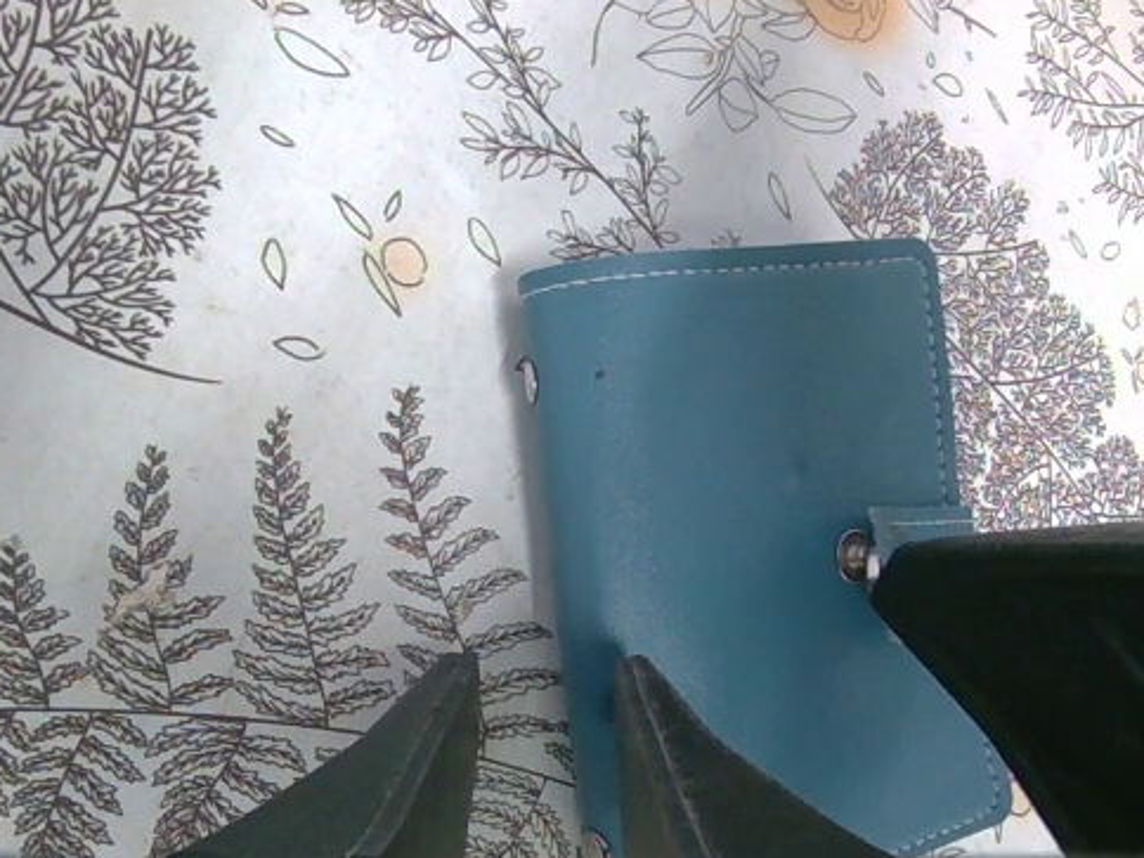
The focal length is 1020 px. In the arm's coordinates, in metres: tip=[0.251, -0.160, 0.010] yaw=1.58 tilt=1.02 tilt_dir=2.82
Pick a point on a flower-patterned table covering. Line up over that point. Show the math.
Flower-patterned table covering: pixel (46, 251)
Going straight down, the gripper lands at: (518, 676)
Offset right in the picture ≈ -0.067 m
Offset up in the picture ≈ 0.056 m
Picture right, in the arm's axes = (cos(yaw), sin(yaw)) = (cos(1.58), sin(1.58)) = (-0.009, 1.000)
Picture up, in the arm's axes = (-sin(yaw), cos(yaw)) = (-1.000, -0.009)
Move = offset right · picture right + offset up · picture up = -0.067 · (-0.009, 1.000) + 0.056 · (-1.000, -0.009) = (-0.055, -0.068) m
Goal = tip + move = (0.251, -0.160) + (-0.055, -0.068) = (0.196, -0.228) m
Length of the move = √((-0.055)² + (-0.068)²) = 0.087 m
Already lined up (within 0.02 m)? 0.087 ≥ 0.02, so no
